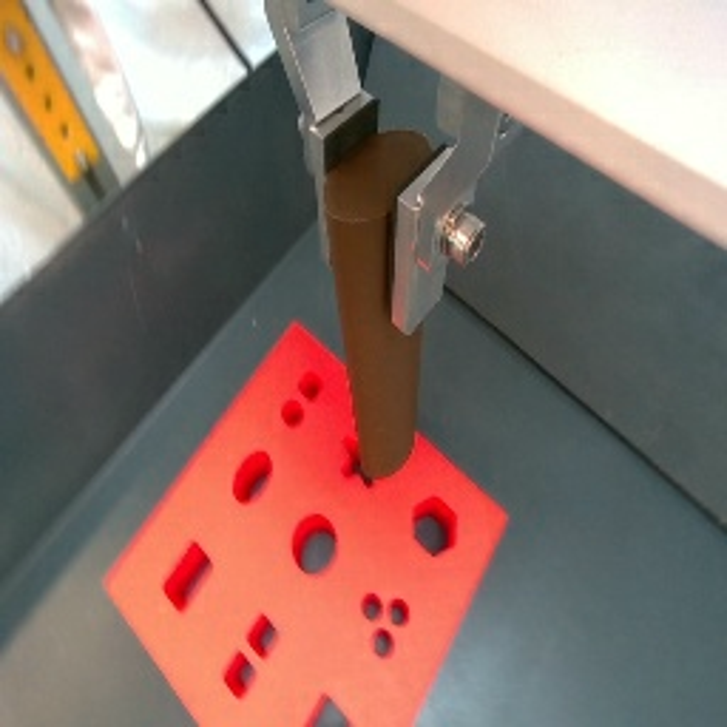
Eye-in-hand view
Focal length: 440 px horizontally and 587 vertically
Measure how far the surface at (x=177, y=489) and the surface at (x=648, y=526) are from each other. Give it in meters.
0.413 m.
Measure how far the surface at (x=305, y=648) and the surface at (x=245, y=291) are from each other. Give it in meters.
0.286 m.
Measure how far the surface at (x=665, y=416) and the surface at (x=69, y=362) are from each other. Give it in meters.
0.522 m.
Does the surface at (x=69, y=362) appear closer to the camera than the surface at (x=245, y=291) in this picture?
Yes.
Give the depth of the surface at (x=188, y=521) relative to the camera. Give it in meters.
0.359 m.
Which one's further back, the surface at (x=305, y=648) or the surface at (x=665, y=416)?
The surface at (x=665, y=416).
